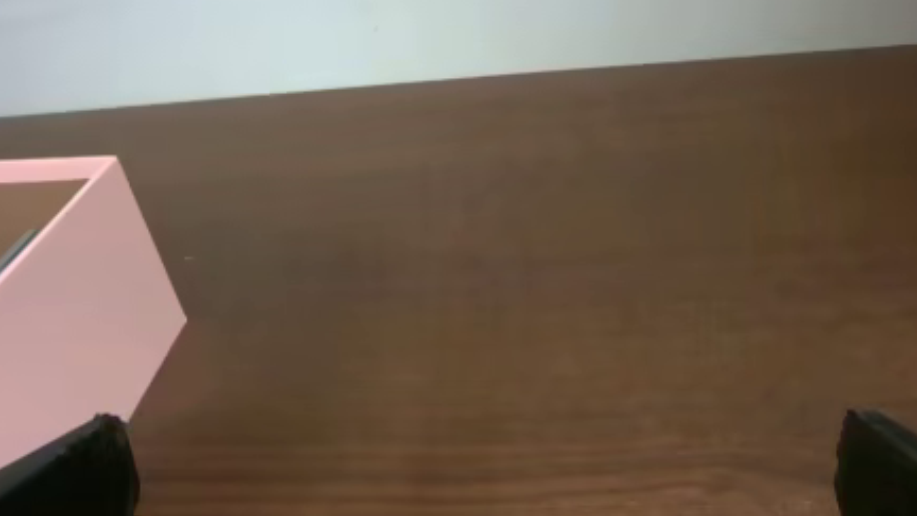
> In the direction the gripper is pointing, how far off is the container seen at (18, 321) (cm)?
Approx. 13.7 centimetres
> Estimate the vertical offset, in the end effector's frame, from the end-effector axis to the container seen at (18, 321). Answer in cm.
7.3 centimetres down
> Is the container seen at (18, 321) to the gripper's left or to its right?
Left
